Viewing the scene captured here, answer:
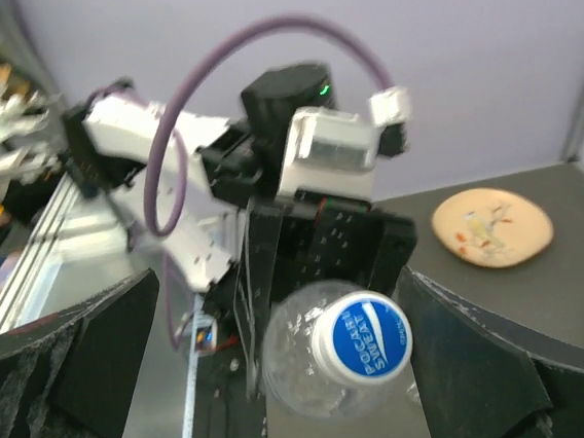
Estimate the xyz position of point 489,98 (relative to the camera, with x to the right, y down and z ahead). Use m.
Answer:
(0.396, -0.242, 0.807)

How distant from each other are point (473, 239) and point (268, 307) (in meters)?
0.623

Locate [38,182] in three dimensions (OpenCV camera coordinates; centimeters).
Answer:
(-83.8, -12.1, 131.3)

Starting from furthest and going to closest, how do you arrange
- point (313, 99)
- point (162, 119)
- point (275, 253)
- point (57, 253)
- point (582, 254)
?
1. point (57, 253)
2. point (582, 254)
3. point (162, 119)
4. point (313, 99)
5. point (275, 253)

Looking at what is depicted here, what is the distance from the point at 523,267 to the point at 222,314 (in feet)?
1.722

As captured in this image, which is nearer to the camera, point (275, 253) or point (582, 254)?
point (275, 253)

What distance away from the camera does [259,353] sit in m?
0.244

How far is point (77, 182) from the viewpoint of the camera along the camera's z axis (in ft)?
3.524

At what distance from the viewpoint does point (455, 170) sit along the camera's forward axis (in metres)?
0.918

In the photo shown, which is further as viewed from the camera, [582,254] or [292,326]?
[582,254]

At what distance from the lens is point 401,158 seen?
2.886 feet

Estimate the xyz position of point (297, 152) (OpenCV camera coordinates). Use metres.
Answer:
(0.003, -0.036, 0.220)

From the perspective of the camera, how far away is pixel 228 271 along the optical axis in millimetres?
620

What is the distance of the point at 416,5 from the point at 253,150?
52.1 cm

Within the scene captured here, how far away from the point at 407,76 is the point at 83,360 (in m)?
0.779

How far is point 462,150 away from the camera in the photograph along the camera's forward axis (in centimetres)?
88.4

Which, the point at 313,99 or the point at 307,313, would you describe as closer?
the point at 307,313

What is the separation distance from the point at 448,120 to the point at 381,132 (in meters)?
0.692

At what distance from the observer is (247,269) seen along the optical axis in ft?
0.819

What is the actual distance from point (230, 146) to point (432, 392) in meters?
0.304

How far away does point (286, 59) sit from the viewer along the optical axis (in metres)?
0.717

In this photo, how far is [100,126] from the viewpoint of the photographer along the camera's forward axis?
0.445 meters

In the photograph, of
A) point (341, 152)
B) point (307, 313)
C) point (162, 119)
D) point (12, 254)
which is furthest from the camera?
point (12, 254)
